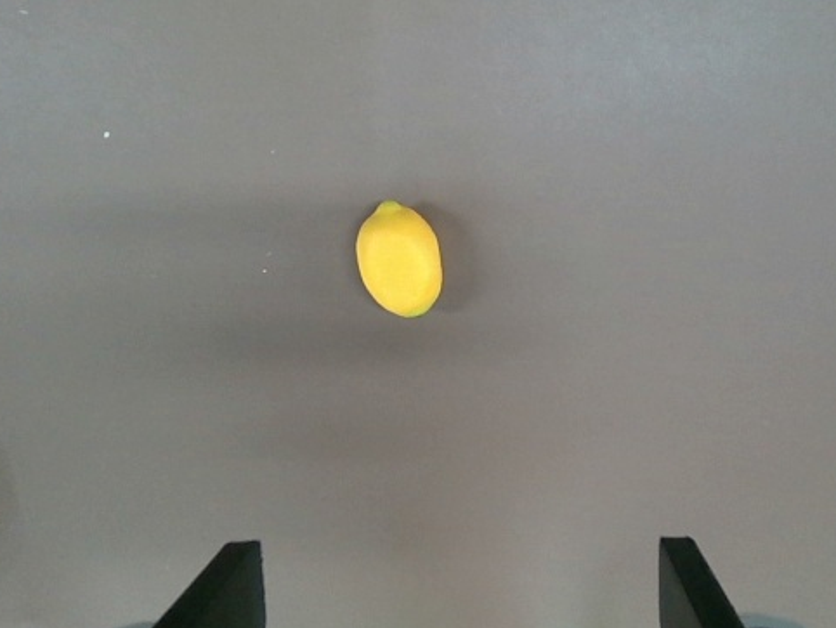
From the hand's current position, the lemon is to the left.
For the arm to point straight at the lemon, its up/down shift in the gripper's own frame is 2.5 inches up.
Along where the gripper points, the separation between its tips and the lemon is 13.4 inches.
